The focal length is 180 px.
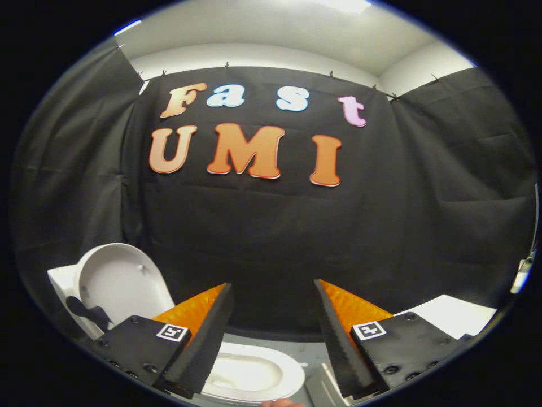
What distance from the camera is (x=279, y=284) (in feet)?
3.104

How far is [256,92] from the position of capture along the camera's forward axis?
102.5 cm

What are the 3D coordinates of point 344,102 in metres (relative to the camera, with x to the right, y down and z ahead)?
(0.509, -0.825, 1.012)

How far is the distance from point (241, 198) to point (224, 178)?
16.3 cm

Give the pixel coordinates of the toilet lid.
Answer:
[119, 282]

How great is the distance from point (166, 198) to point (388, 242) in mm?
1420

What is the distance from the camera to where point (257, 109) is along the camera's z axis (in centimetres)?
101.2

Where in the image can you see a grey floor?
[312, 353]

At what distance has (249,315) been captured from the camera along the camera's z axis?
0.950 metres

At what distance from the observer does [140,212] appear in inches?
41.16

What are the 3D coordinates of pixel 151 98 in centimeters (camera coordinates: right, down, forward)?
(-108.2, -109.4, 107.1)

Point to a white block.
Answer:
(60, 282)

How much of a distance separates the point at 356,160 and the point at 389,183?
27.4 cm

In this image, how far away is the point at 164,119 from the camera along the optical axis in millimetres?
1052

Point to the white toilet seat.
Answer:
(270, 376)

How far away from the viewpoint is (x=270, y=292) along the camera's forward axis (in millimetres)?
947

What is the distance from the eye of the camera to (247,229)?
3.181 ft

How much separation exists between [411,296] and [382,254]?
593 millimetres
